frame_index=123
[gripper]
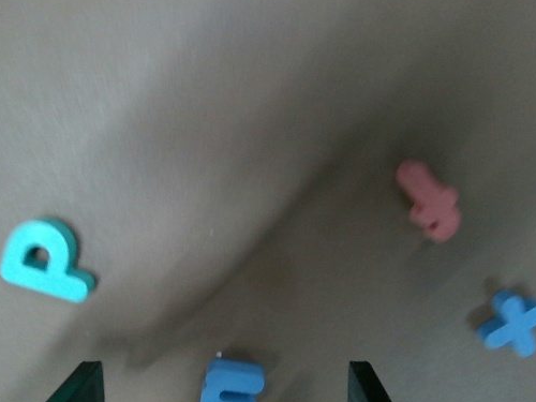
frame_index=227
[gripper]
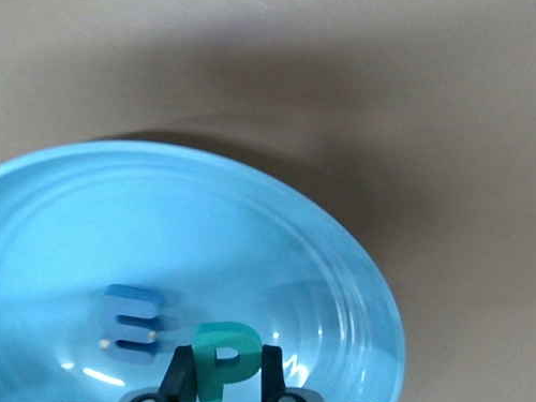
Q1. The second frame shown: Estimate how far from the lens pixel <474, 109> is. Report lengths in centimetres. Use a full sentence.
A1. The camera sees pixel <474, 109> at a depth of 14.7 cm.

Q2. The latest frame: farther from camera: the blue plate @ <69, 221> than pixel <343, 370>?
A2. No.

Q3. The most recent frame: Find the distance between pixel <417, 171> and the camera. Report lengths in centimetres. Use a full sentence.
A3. The picture puts pixel <417, 171> at a depth of 15.6 cm.

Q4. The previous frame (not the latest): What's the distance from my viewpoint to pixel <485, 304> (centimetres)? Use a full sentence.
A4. Pixel <485, 304> is at a depth of 18.0 cm.

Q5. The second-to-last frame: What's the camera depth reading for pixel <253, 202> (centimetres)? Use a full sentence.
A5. The estimated depth of pixel <253, 202> from the camera is 15.9 cm.

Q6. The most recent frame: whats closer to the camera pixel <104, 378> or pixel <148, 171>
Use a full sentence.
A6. Between pixel <104, 378> and pixel <148, 171>, the one more in the foreground is pixel <148, 171>.

